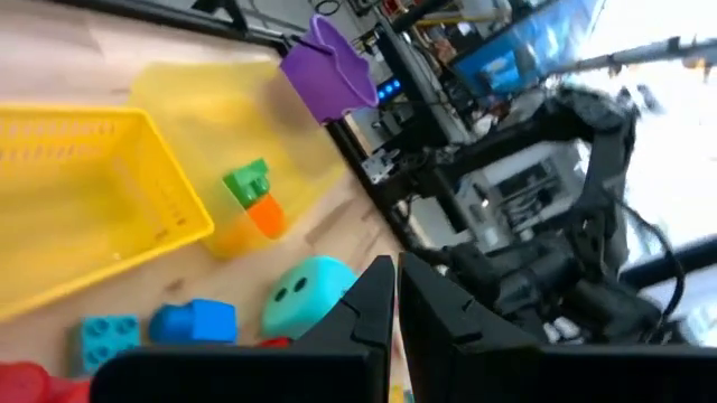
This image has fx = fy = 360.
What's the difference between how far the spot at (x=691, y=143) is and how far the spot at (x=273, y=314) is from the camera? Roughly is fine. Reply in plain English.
Along the viewing axis, the spot at (x=691, y=143) lies beyond the spot at (x=273, y=314) by 318 cm.
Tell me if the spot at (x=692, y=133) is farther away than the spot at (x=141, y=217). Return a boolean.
True
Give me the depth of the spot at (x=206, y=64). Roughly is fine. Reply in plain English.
Measured from the camera, the spot at (x=206, y=64) is 38 cm away.
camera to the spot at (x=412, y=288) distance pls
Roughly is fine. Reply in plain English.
The spot at (x=412, y=288) has a depth from the camera of 8 cm.
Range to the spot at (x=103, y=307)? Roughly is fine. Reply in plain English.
Relative to the camera, the spot at (x=103, y=307) sits at a depth of 25 cm.
